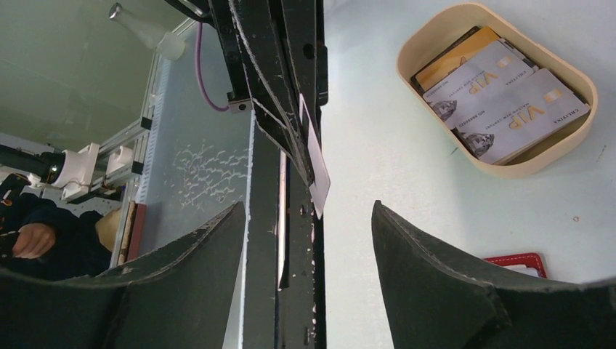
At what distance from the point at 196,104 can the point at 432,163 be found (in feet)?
1.759

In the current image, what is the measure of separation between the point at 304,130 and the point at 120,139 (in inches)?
33.03

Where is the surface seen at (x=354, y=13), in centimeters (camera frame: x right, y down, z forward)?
(6.7, -24.5, 47.4)

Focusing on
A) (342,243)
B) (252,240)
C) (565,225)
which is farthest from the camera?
(252,240)

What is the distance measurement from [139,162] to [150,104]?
181 mm

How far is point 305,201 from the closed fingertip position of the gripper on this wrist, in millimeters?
277

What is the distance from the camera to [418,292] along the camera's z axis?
85mm

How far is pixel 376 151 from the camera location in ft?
1.257

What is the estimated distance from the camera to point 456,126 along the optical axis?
0.303m

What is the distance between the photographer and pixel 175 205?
0.618 metres

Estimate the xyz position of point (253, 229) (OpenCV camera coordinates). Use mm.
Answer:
(-84, 81, 464)

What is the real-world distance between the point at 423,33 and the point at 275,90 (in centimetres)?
23.8

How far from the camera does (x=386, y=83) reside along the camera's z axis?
15.81 inches

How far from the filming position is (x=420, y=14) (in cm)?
40.1

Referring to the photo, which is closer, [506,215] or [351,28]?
[506,215]

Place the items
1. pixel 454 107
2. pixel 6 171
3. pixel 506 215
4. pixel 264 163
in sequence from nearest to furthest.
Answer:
pixel 506 215 → pixel 454 107 → pixel 264 163 → pixel 6 171

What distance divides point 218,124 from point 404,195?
1.322ft

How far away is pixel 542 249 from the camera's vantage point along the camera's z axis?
0.259 meters

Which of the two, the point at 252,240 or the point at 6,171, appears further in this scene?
the point at 6,171

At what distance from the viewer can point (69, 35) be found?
1204 millimetres

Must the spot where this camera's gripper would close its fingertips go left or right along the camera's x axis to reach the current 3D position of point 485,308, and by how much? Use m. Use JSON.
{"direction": "right", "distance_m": 0.032}

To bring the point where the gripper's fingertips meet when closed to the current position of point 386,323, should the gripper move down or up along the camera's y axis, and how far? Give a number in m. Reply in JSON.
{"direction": "down", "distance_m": 0.136}

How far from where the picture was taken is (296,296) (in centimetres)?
39.0

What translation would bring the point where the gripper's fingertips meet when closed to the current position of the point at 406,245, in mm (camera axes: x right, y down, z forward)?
(31, 5, -54)

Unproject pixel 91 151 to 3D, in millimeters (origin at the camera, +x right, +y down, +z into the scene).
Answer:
(-648, -68, 918)

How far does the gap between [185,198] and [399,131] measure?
1.407ft
